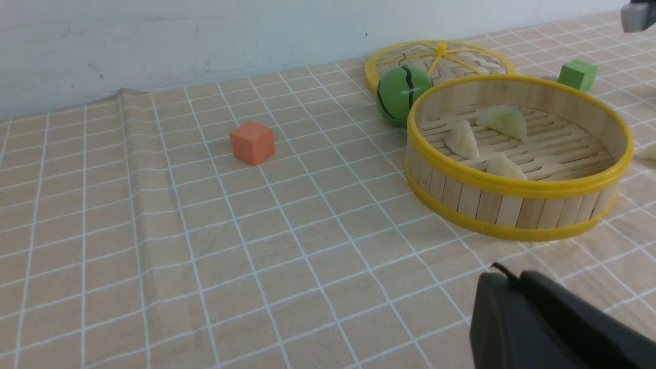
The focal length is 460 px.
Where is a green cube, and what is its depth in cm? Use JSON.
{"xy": [577, 76], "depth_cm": 62.5}
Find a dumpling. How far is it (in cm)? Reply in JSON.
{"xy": [458, 140], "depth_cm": 50.4}
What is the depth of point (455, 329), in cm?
37.1
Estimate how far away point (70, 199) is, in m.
0.507
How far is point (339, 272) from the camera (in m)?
0.419
